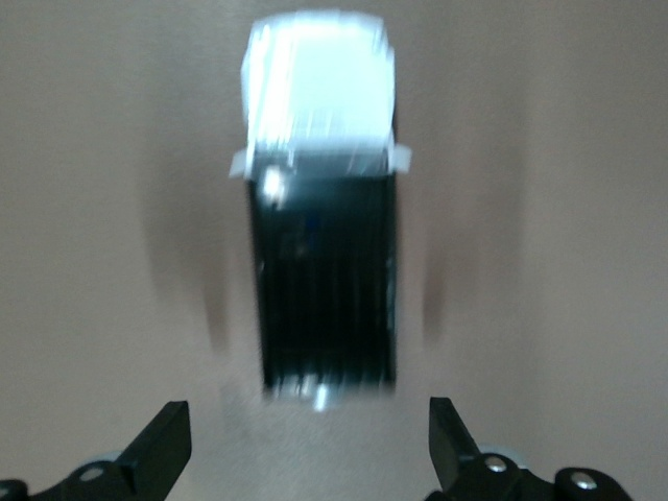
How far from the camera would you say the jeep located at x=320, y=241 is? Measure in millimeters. 150 millimetres
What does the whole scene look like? A toy vehicle with a whitish front and a dark rear is seen from above on a plain brownish surface. Two black gripper fingers reach in from the bottom corners. The vehicle looks blurred, and there are soft shadows on both sides of it.
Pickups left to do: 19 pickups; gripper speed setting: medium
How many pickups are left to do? 19 pickups
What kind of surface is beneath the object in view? A plain, brownish-beige surface
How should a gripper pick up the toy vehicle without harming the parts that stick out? Grip it gently across the sides of its body, keeping clear of the small mirror-like parts that stick out.
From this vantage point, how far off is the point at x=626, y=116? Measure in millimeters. 160 millimetres
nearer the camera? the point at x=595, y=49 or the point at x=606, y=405 the point at x=595, y=49
